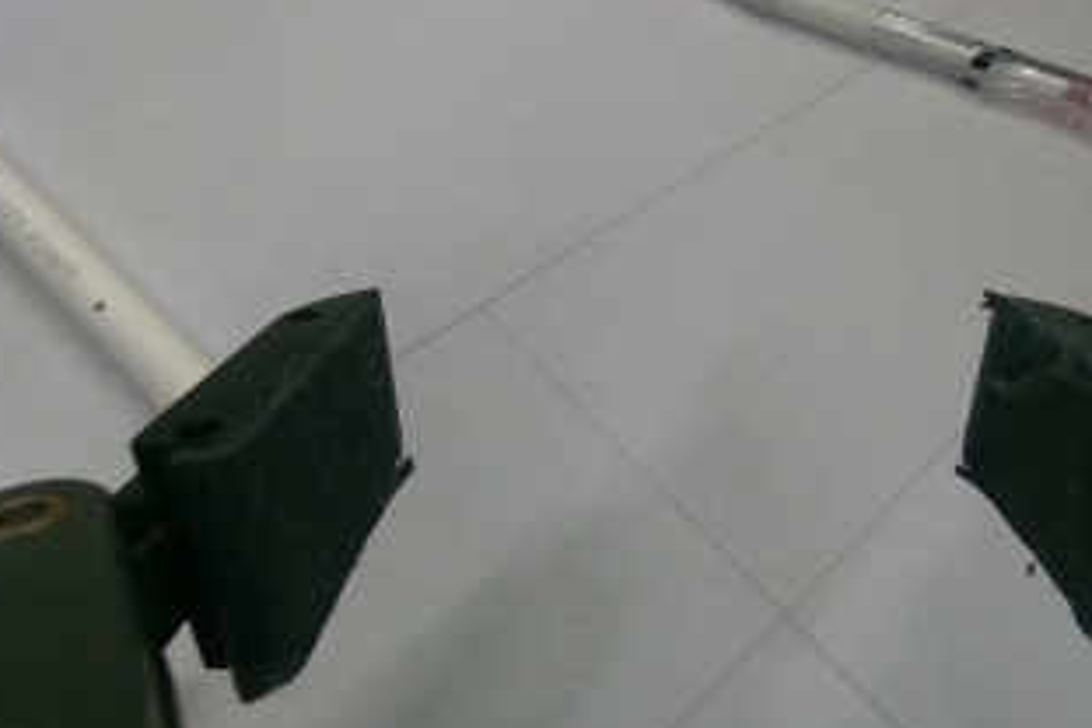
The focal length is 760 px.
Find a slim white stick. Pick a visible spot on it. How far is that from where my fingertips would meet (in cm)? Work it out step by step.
Where the fingertips would meet: pixel (667, 376), depth ≈ 10.8 cm
Slim white stick: pixel (162, 362), depth ≈ 14.4 cm
Ahead = object depth - fingertip depth = 14.4 - 10.8 = 3.6 cm
Right of the fingertips ≈ -9.4 cm
Down from the fingertips ≈ -0.4 cm
Total distance = √(ahead² + right² + down²) = √(3.6² + (-9.4)² + (-0.4)²) = 10.1 cm
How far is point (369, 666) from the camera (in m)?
0.130
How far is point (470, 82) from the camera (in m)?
0.208
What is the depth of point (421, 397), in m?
0.158
